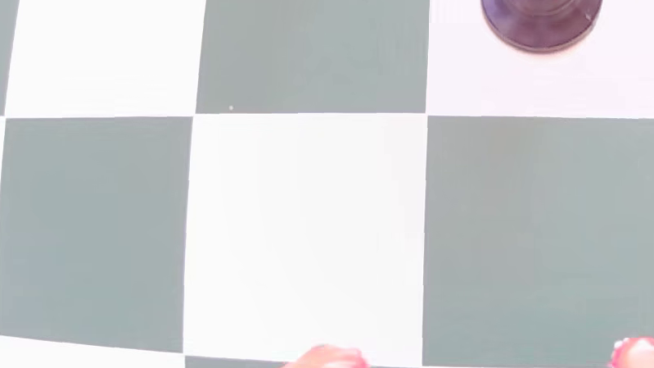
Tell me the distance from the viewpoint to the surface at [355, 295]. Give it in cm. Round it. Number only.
15
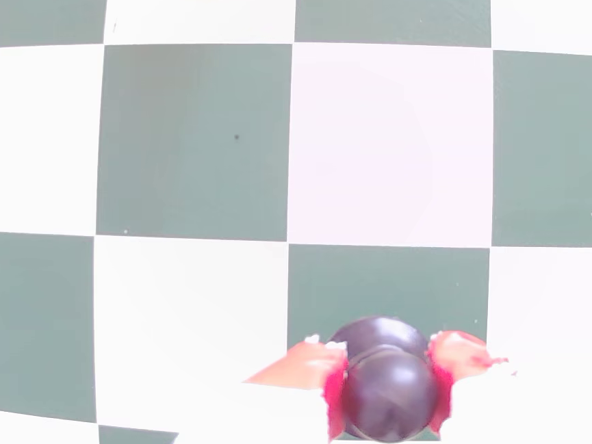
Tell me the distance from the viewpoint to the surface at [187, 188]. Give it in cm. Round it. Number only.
15
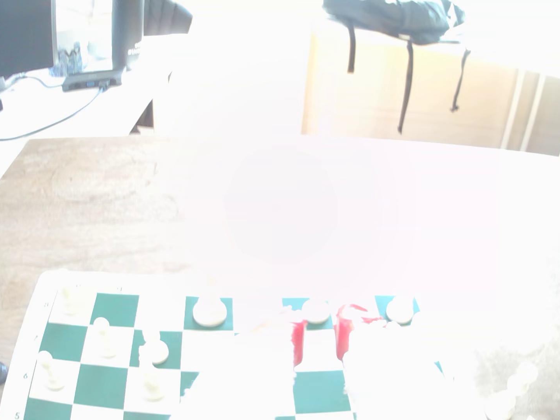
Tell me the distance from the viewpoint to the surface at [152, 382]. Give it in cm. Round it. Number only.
27
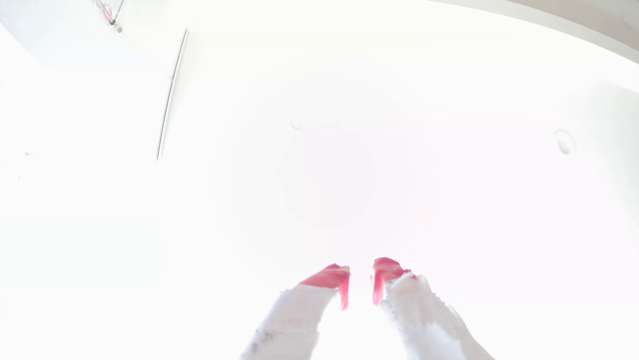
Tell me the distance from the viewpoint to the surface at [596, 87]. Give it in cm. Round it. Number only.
35
